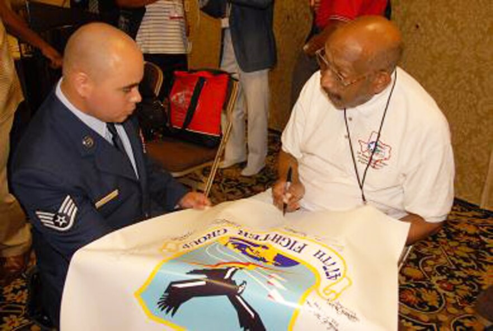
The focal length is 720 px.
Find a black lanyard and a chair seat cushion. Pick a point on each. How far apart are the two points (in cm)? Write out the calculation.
Black lanyard: at (374, 148), depth: about 204.7 cm
Chair seat cushion: at (179, 154), depth: about 293.7 cm
Difference in the image plane: about 63.9 cm
Depth difference = 293.7 - 204.7 = 89.0 cm
Distance = sqrt(difference in the image plane^2 + depth difference^2) = sqrt(63.9^2 + 89.0^2) = 109.6 cm
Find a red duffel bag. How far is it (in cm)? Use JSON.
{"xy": [198, 105], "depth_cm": 295.4}
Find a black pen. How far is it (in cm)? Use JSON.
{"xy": [287, 187], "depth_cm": 211.8}
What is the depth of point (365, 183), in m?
2.072
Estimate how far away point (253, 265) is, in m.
1.690
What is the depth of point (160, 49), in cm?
331.2
